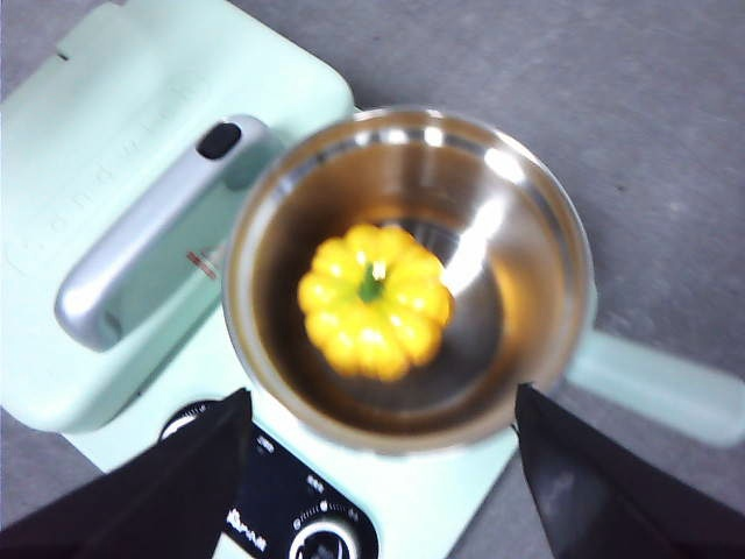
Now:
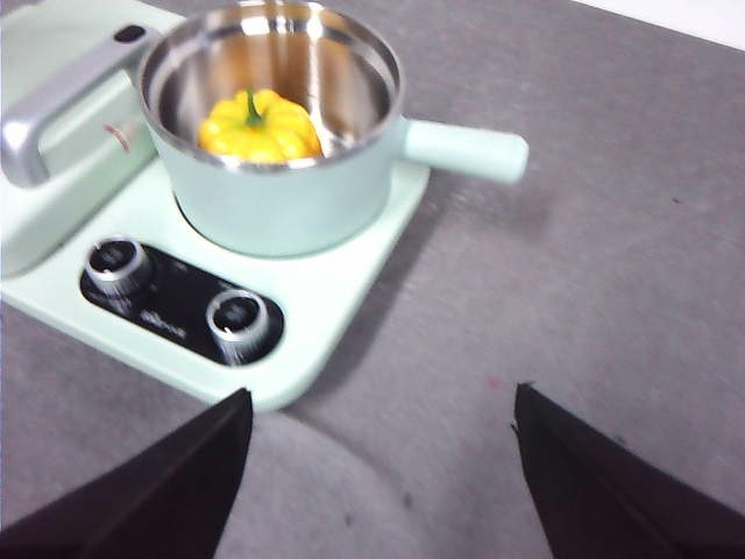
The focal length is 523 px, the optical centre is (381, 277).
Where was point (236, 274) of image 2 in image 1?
[328, 468]
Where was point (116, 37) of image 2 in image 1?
[202, 150]
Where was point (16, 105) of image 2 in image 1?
[80, 266]
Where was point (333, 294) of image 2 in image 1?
[441, 516]
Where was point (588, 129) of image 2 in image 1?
out of view
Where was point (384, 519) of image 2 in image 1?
out of view
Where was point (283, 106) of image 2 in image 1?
[409, 267]
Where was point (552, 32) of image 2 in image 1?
out of view
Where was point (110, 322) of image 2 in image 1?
hidden
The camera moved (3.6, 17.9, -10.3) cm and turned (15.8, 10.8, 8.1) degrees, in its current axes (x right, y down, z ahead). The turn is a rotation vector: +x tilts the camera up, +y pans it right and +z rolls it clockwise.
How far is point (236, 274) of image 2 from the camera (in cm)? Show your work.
Same point in image 1: (328, 468)
Lens distortion: small
Without the rotation = (328, 468) rotated by (-15.8, -10.8, -8.1) degrees = (253, 681)
Parallax in y = 681 - 274 = 407 px
Pixels from centre = 681 - 277 = 404 px
Depth = (focal length * move down - pixels from centre * move ahead) / parallax = (523 * 17.9 - 404 * (-10.3)) / 407 = (9361.7 - (-4161.2)) / 407 = 13522.9 / 407 = 33.2 cm
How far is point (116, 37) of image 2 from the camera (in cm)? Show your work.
Same point in image 1: (202, 150)
Lens distortion: small
Without the rotation = (202, 150) rotated by (-15.8, -10.8, -8.1) degrees = (81, 327)
Parallax in y = 327 - 37 = 290 px
Pixels from centre = 327 - 277 = 50 px
Depth = (focal length * move down - pixels from centre * move ahead) / parallax = (523 * 17.9 - 50 * (-10.3)) / 290 = (9361.7 - (-515)) / 290 = 9876.7 / 290 = 34.1 cm
